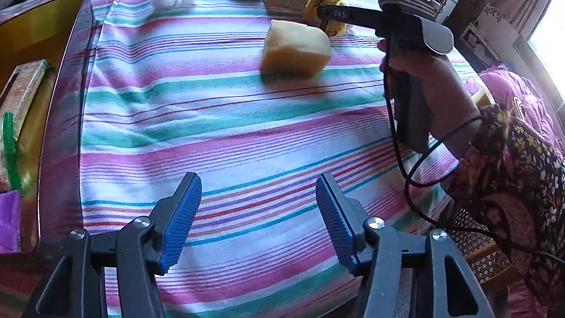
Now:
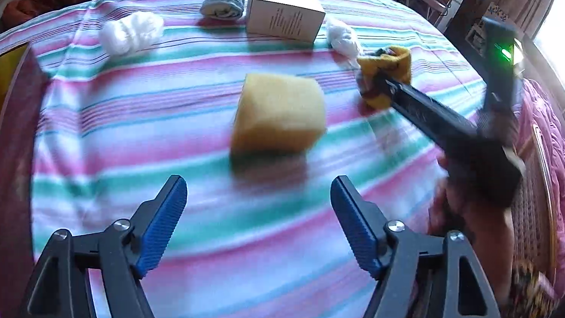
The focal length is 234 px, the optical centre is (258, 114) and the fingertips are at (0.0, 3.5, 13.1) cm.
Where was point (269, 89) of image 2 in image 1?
[289, 28]
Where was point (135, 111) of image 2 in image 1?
[183, 44]
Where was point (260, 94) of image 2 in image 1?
[284, 31]
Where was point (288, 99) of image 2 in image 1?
[304, 36]
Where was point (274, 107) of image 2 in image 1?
[294, 38]
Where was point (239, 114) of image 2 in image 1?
[268, 43]
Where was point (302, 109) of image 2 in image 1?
[314, 43]
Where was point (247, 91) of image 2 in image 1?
[273, 30]
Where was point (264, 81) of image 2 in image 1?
[285, 24]
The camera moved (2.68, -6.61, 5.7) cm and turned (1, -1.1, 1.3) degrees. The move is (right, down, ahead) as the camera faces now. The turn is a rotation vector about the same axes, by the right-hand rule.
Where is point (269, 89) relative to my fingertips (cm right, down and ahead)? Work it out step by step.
In image 1: (289, 28)
Lens distortion: too large to triangulate
Estimated depth: about 17.2 cm
Right of the camera = (x - centre x) * depth / focal length = (269 - 258) * 17.2 / 234 = 0.8 cm
Down from the camera = (y - centre y) * depth / focal length = (89 - 114) * 17.2 / 234 = -1.8 cm
From the fingertips = (right, down, depth) - fingertips = (0.8, -1.8, 17.2) - (0.0, 3.5, 13.1) = (0.8, -5.3, 4.1) cm
Between the fingers? no
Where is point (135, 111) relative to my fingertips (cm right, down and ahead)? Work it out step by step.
In image 1: (183, 44)
Lens distortion: too large to triangulate
Estimated depth: about 17.8 cm
Right of the camera: about -10.3 cm
Down from the camera: about -0.2 cm
From the fingertips = (right, down, depth) - fingertips = (-10.3, -0.2, 17.8) - (0.0, 3.5, 13.1) = (-10.3, -3.7, 4.7) cm
Between the fingers? no
